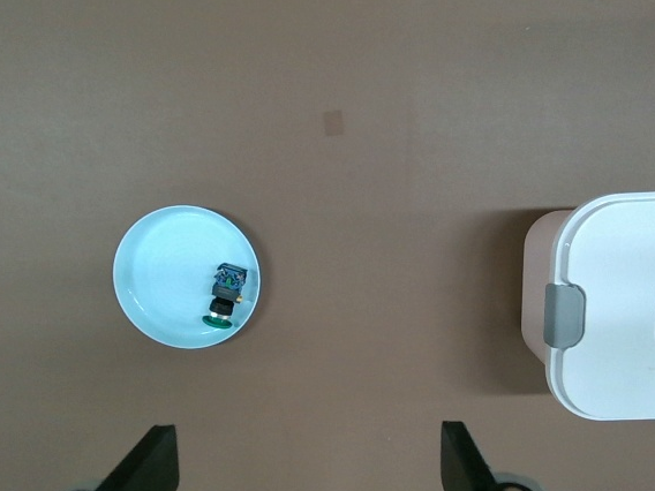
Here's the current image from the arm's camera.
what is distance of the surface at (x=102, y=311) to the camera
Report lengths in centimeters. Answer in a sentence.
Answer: The surface at (x=102, y=311) lies at roughly 59.2 centimeters from the camera.
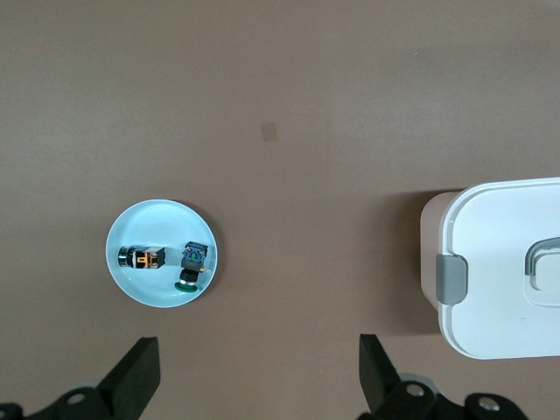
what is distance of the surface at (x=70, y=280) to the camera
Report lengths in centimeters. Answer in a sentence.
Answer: The surface at (x=70, y=280) lies at roughly 58.4 centimeters from the camera.
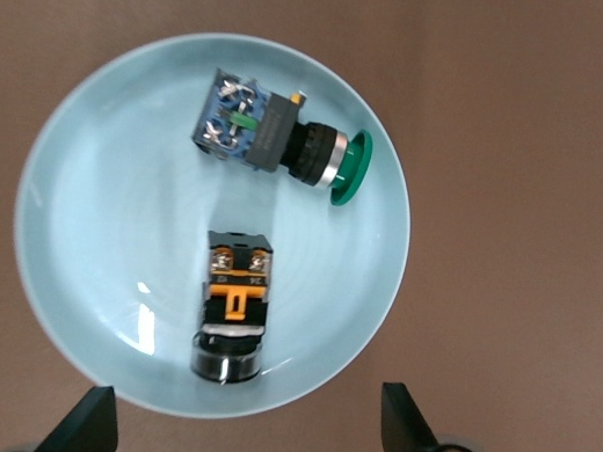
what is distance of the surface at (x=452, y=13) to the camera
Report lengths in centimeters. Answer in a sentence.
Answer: The surface at (x=452, y=13) lies at roughly 23.7 centimeters from the camera.
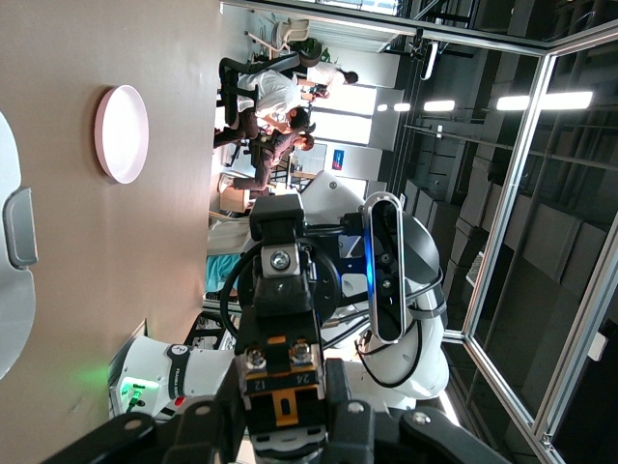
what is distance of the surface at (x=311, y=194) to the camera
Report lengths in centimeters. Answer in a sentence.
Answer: The surface at (x=311, y=194) lies at roughly 36.9 centimeters from the camera.
